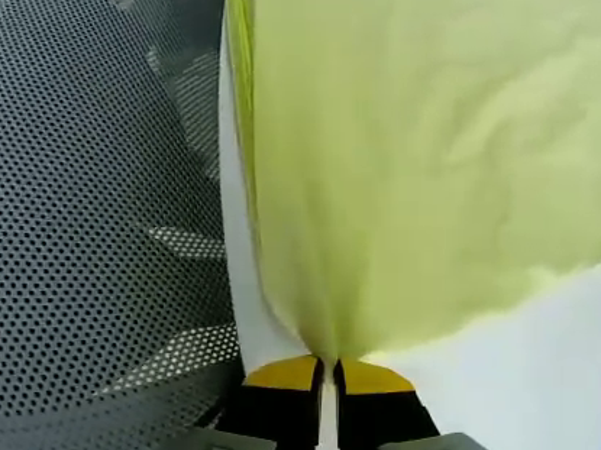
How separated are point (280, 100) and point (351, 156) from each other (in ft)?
0.158

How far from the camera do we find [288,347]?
0.128m

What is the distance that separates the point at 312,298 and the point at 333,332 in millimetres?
17

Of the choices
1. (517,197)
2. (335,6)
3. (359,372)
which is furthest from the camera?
(335,6)

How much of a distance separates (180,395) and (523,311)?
162 millimetres

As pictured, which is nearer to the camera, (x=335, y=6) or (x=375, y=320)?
(x=375, y=320)

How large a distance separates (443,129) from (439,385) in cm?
11.8

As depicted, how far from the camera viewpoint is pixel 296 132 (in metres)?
0.142

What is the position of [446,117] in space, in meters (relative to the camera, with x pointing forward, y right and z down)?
(0.129, 0.070, -0.052)

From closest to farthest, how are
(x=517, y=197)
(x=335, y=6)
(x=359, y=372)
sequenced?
1. (x=359, y=372)
2. (x=517, y=197)
3. (x=335, y=6)

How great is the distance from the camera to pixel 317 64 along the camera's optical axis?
14.8cm

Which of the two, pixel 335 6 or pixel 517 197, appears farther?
pixel 335 6

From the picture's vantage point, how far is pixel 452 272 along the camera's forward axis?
11.7cm

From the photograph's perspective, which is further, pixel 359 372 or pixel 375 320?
pixel 375 320

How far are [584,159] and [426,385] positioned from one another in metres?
0.143

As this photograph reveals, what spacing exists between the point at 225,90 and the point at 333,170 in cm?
8.0

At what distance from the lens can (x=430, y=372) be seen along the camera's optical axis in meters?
0.114

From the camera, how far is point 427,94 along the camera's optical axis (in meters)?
0.133

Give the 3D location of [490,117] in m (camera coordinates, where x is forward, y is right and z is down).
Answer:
(0.124, 0.093, -0.053)

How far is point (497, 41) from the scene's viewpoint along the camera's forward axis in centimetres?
12.8

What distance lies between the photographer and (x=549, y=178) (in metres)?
0.112

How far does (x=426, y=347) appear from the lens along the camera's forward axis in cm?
11.6

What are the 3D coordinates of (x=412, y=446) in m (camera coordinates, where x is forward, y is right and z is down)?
(0.052, 0.024, 0.050)
